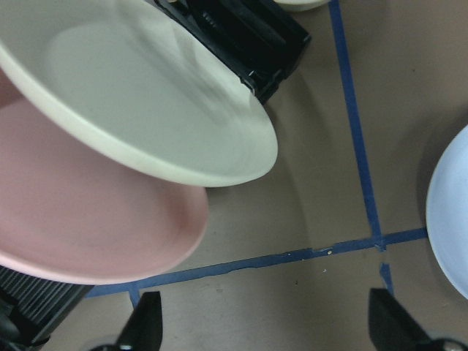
The plate at (110, 67) lies ahead of the gripper tips, along the gripper axis, by 4.1 centimetres.
Looking through the wrist camera, the vertical separation between the gripper's forward line and the plate at (110, 67) is 11.5 centimetres up.
For the fingers to line up with the plate at (110, 67), the hand should shift 8.3 centimetres to the left.
